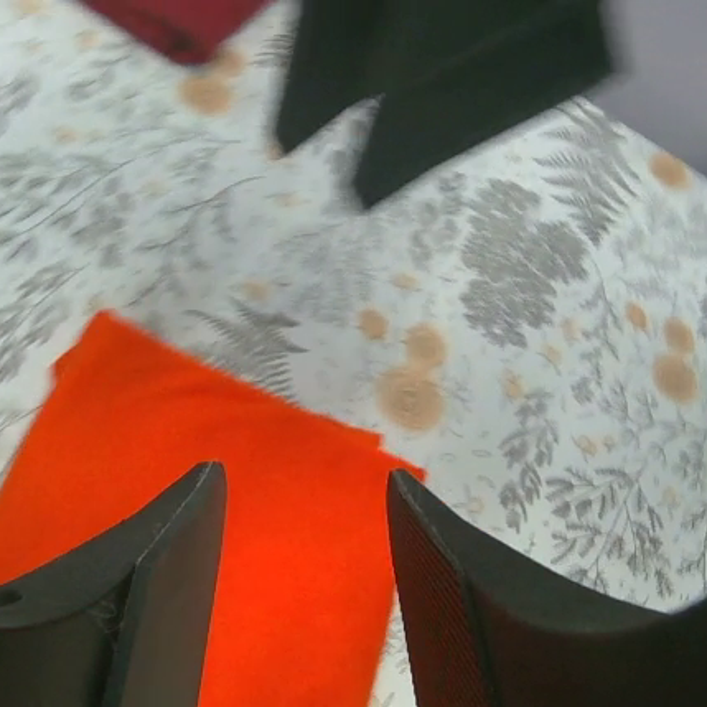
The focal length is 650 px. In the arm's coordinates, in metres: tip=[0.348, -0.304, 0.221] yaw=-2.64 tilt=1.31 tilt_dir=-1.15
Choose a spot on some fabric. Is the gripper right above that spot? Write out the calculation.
Fabric: at (134, 412)
Spot straight below the gripper: (186, 595)
Error right in the picture ≈ -0.037 m
Error up in the picture ≈ 0.089 m
Picture right, in the arm's axes = (cos(yaw), sin(yaw)) = (cos(-2.64), sin(-2.64)) = (-0.877, -0.481)
Picture up, in the arm's axes = (-sin(yaw), cos(yaw)) = (0.481, -0.877)
Move = error right × picture right + error up × picture up = -0.037 × (-0.877, -0.481) + 0.089 × (0.481, -0.877) = (0.075, -0.060) m
New position = tip + move = (0.348, -0.304) + (0.075, -0.060) = (0.423, -0.364) m
Distance to move = √(0.075² + (-0.060)²) = 0.096 m
Lined up (within 0.02 m)? 0.096 ≥ 0.02, so no
